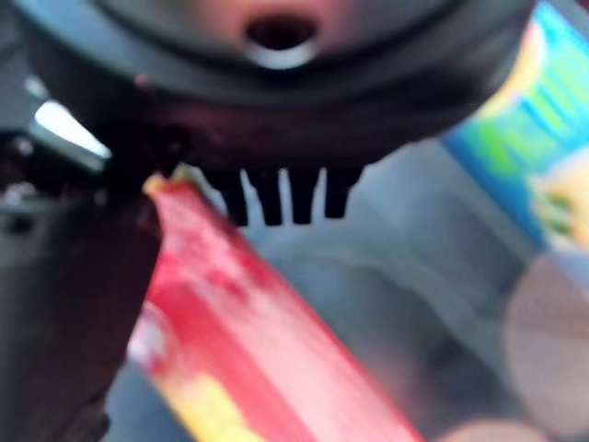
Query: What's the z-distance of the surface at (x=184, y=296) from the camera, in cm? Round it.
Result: 10
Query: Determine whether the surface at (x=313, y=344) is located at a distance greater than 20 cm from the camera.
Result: No.
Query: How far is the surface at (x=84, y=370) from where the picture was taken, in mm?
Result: 70
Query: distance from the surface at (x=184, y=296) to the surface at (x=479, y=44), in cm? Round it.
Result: 10
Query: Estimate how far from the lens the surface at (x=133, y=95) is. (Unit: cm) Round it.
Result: 5
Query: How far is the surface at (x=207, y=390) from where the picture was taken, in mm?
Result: 96
